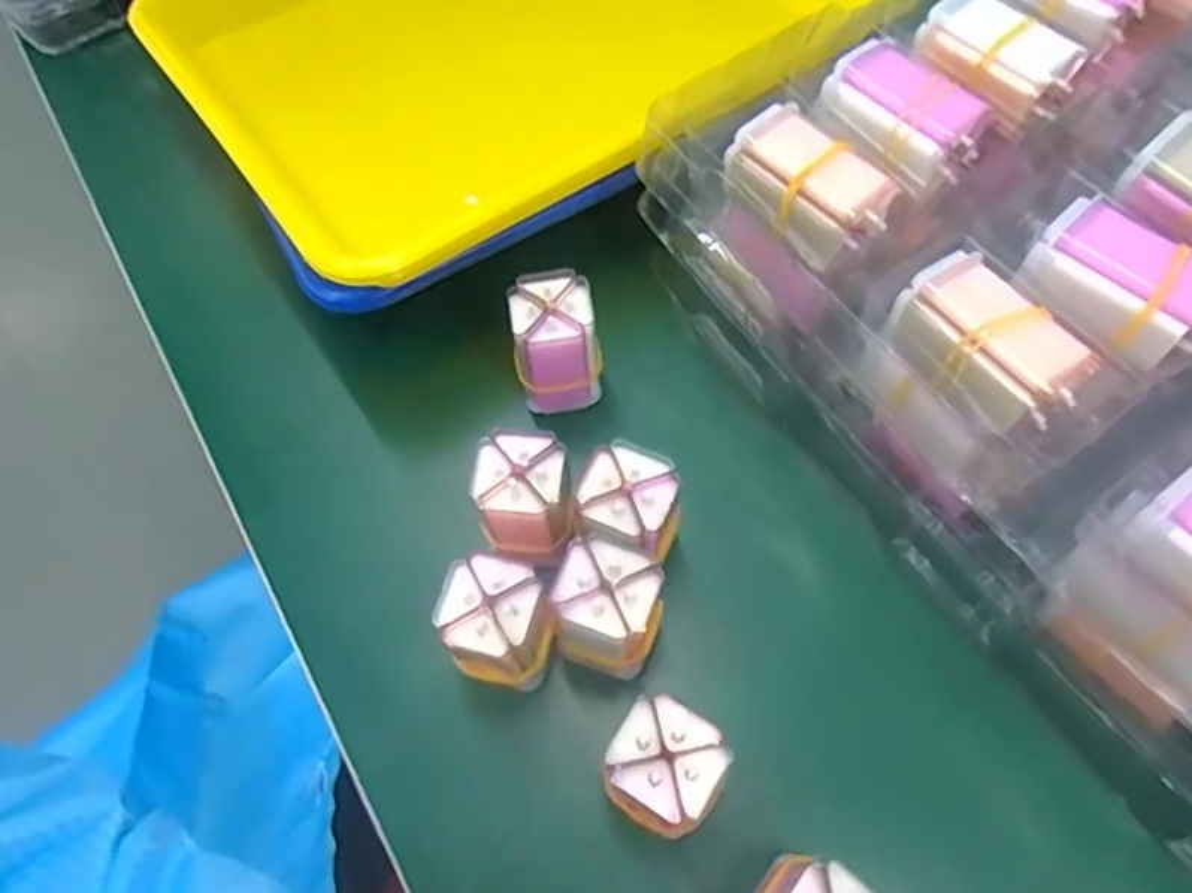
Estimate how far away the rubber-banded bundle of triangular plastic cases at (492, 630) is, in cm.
30.1
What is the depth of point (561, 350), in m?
0.345
